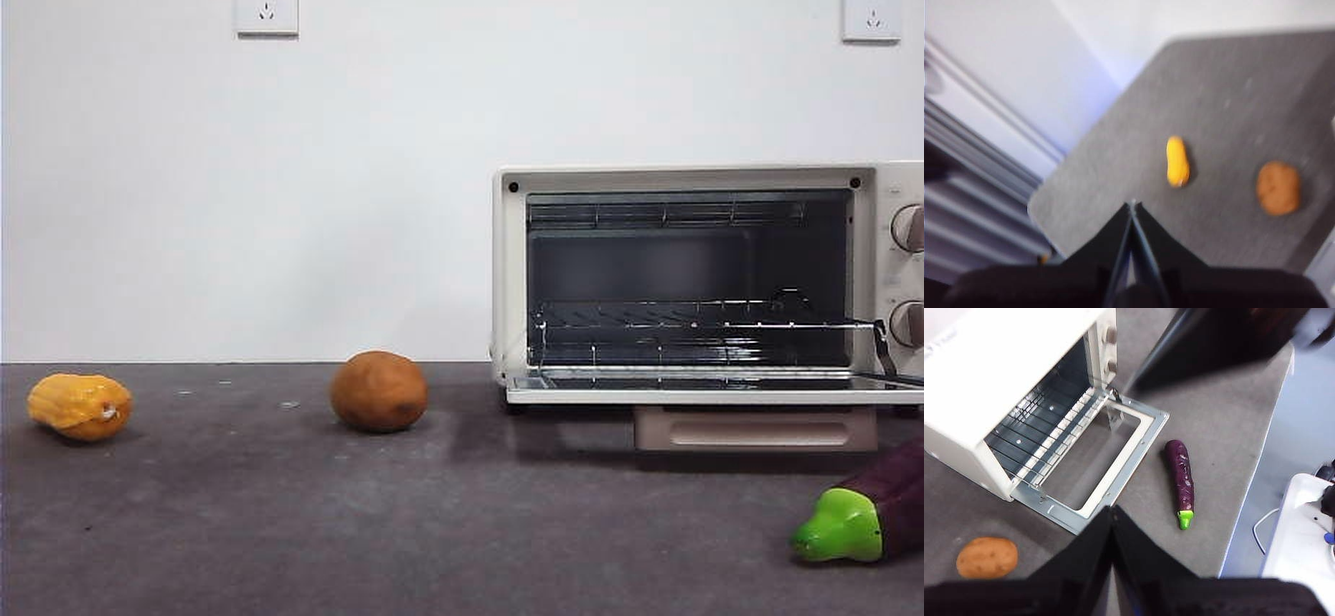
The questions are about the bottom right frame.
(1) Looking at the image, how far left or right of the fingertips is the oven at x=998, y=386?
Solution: Left: 0.162 meters
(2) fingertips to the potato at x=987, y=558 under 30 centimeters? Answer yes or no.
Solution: No
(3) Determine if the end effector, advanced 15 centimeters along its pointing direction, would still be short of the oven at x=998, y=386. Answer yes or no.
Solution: Yes
